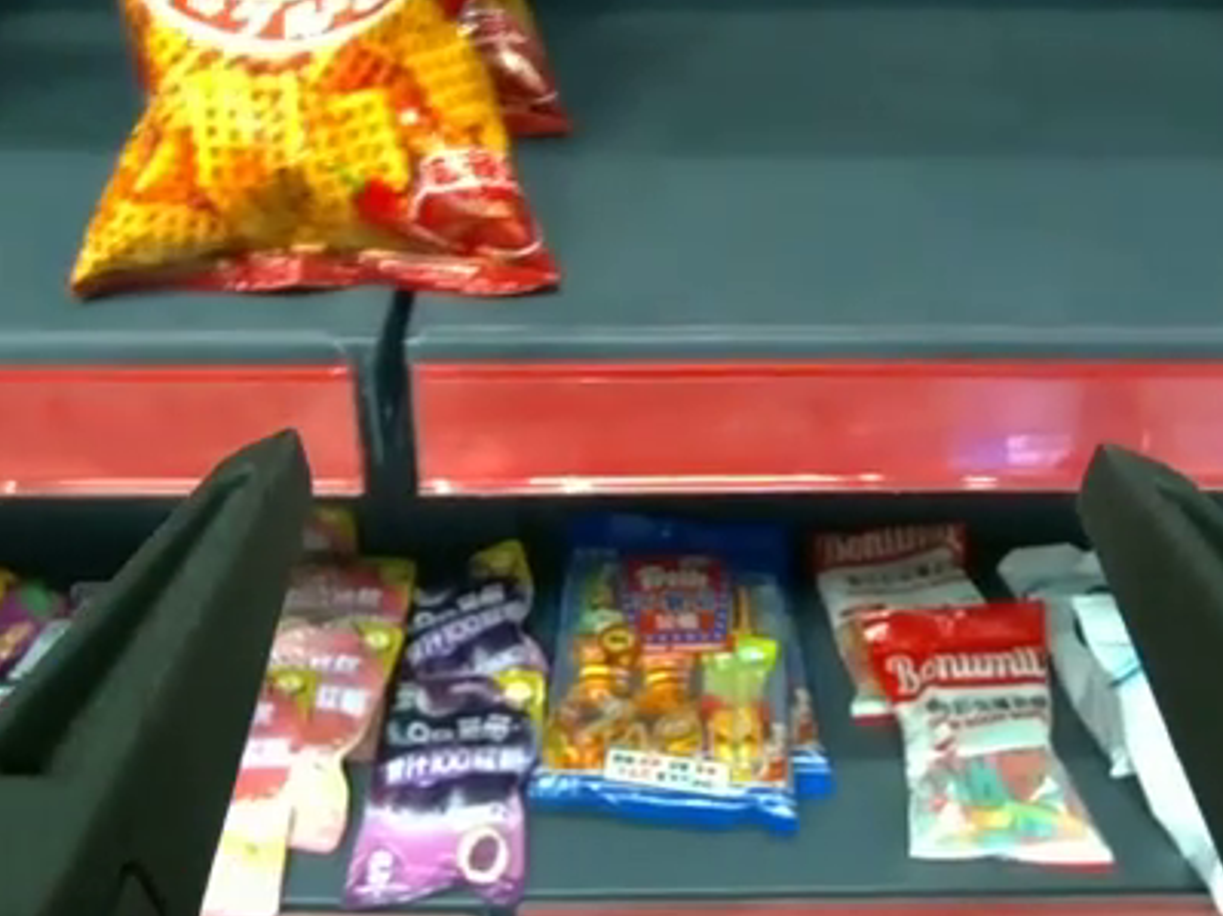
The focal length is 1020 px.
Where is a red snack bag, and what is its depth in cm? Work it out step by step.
Position in the image: (957, 657)
Edges: (954, 607), (1012, 858)
Apparent size = √((1012 − 954)² + (858 − 607)²) = 258 px
Physical size ≈ 15.7 cm
Distance = focal length × physical size ÷ apparent size = 1020 × 15.7 ÷ 258 = 62.1 cm
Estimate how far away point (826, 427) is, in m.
0.290
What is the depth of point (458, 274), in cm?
30.7
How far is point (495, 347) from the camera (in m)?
0.290
